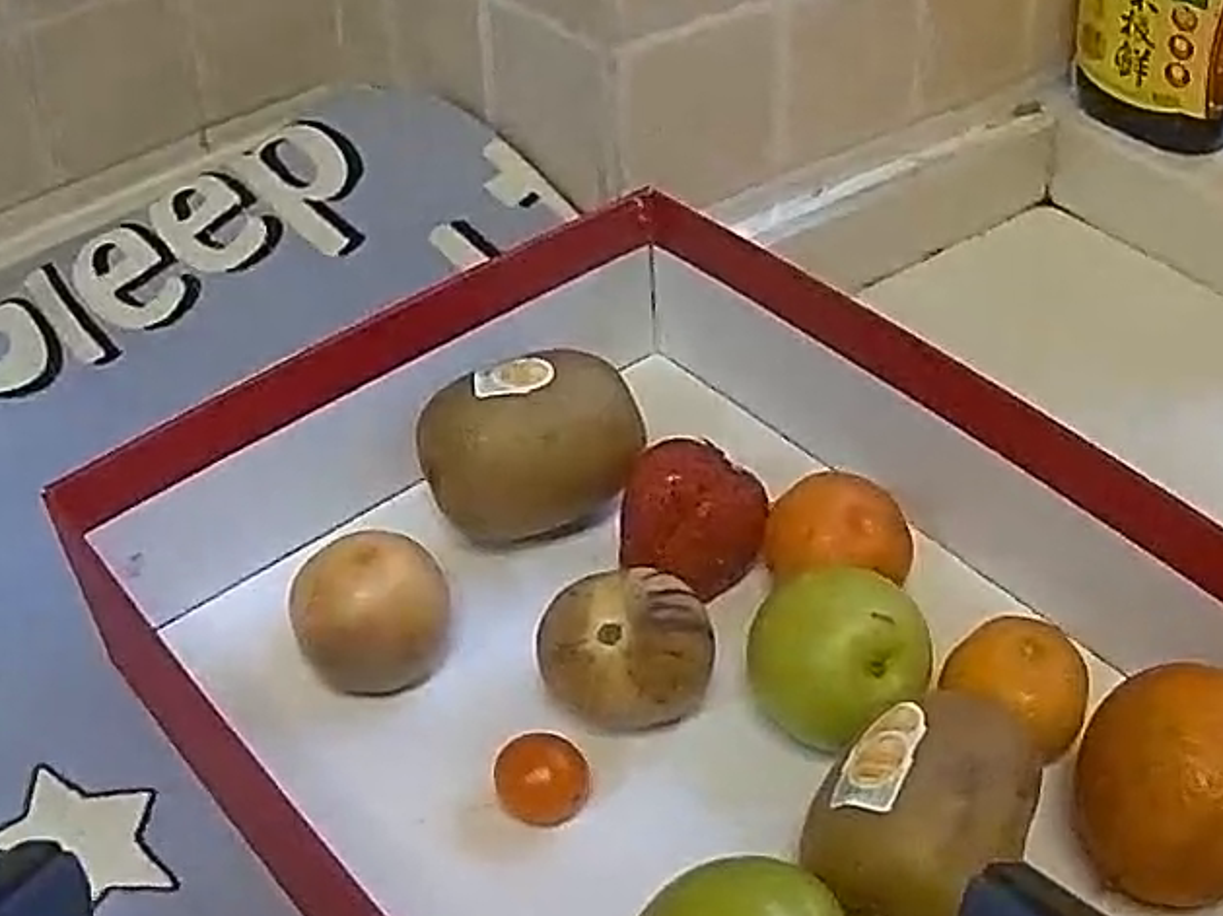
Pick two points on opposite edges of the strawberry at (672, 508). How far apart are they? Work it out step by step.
True span: about 4.3 cm
Edge pixels: (624, 488), (762, 547)
Apparent span = sqrt((762 - 624)^2 + (547 - 488)^2) = 150 px
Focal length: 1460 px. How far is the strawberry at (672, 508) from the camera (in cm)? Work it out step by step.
Distance from the camera = focal length * true span / apparent span = 1460 * 4.3 / 150 = 41.9 cm
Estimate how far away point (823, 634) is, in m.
0.360
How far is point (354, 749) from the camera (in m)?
0.397
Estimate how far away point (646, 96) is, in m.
0.485
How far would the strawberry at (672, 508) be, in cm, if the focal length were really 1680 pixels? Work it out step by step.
Distance from the camera = focal length * true span / apparent span = 1680 * 4.3 / 150 = 48.2 cm
